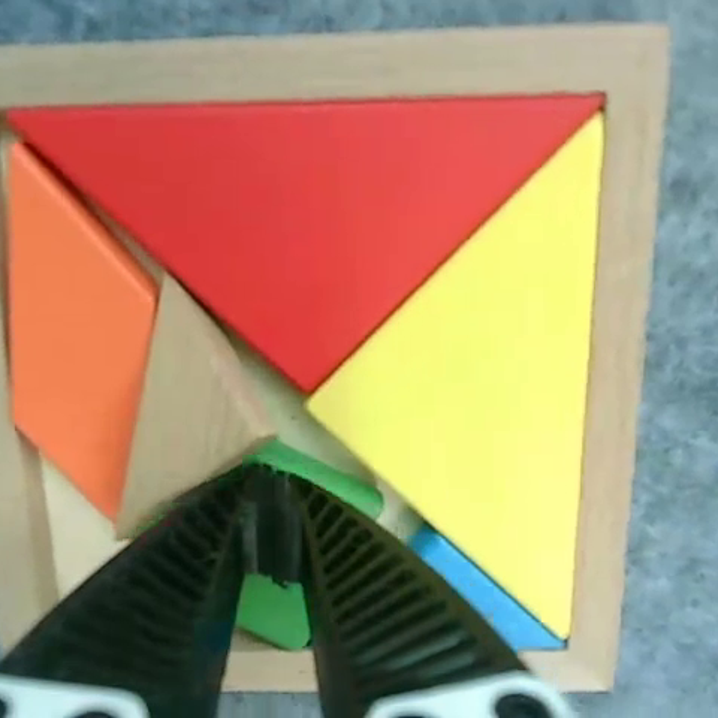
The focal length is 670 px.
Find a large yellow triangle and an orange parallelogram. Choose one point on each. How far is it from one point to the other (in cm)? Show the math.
Large yellow triangle: pixel (482, 406), depth: about 11.8 cm
Orange parallelogram: pixel (78, 346), depth: about 11.9 cm
Difference across the image: about 7.2 cm
Depth difference = 11.9 - 11.8 = 0.1 cm
Distance = sqrt(difference across the image^2 + depth difference^2) = sqrt(7.2^2 + 0.1^2) = 7.2 cm
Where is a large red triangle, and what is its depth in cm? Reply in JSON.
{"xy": [302, 208], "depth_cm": 11.1}
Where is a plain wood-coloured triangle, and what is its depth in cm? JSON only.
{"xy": [189, 412], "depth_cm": 12.0}
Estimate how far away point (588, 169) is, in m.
0.11
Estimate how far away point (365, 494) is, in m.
0.13
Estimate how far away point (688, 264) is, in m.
0.12
